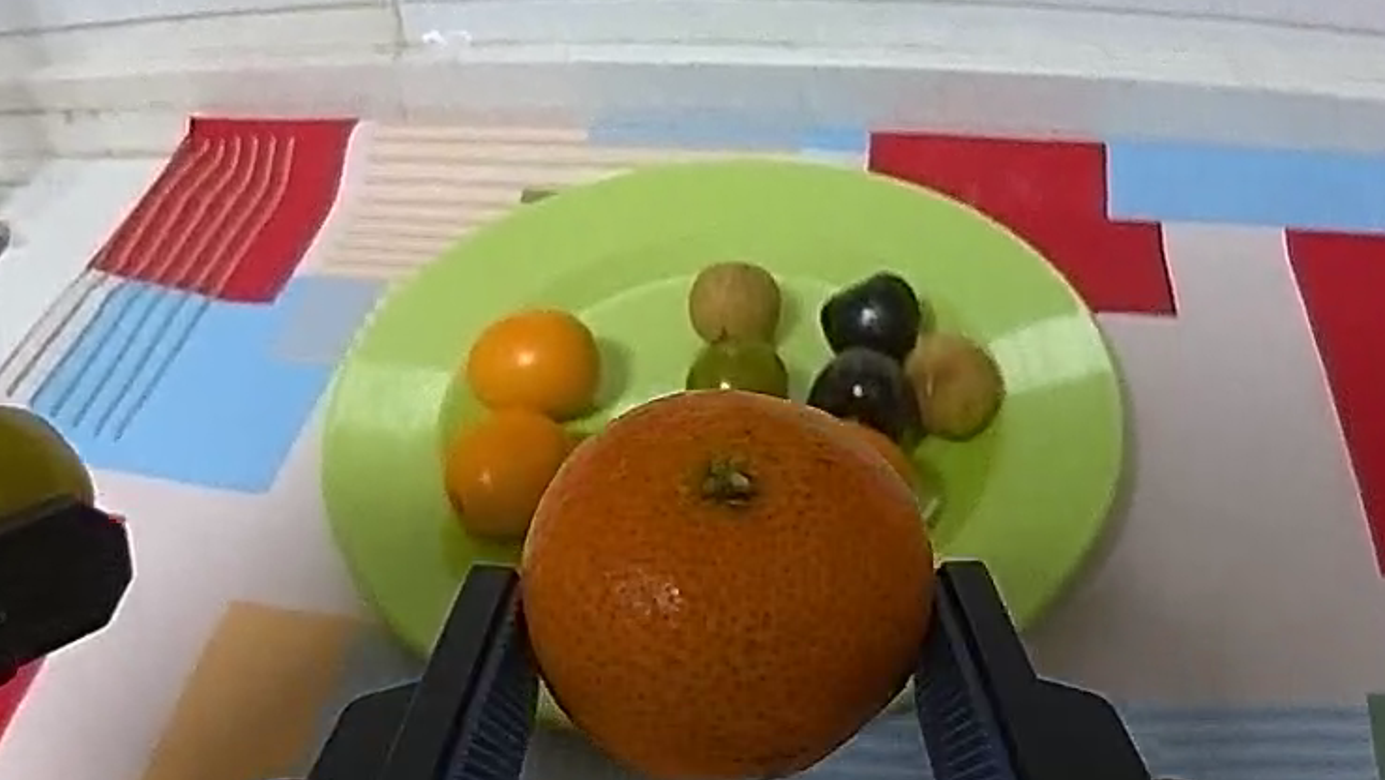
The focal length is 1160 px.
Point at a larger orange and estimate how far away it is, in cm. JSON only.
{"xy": [724, 563], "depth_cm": 10.0}
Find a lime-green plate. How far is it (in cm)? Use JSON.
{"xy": [1026, 495], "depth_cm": 28.4}
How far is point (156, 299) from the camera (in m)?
0.39
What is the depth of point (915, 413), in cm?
30.3
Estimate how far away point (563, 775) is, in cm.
24.6
